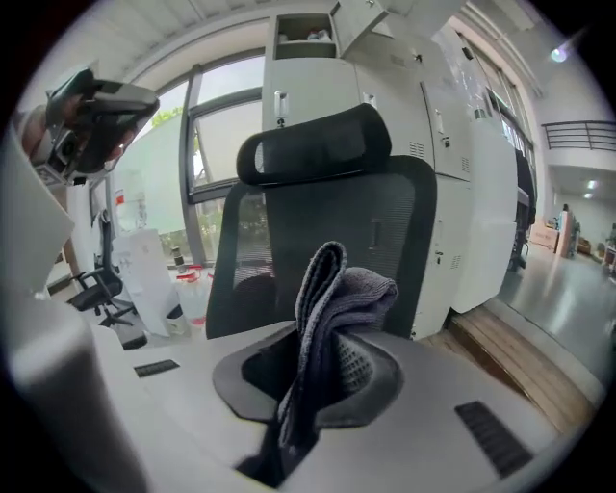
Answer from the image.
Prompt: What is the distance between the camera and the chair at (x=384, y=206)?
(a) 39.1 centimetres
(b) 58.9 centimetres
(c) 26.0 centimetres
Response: (c) 26.0 centimetres

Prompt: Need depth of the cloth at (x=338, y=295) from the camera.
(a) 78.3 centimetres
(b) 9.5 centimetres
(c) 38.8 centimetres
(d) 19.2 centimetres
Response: (b) 9.5 centimetres

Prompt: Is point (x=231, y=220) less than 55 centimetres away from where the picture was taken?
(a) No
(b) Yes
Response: (b) Yes

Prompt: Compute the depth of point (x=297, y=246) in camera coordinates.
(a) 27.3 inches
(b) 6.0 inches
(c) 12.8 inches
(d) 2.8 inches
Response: (c) 12.8 inches

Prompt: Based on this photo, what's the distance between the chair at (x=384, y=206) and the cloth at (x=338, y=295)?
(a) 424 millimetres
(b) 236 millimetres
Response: (b) 236 millimetres

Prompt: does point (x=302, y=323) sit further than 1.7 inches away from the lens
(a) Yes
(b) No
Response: (a) Yes

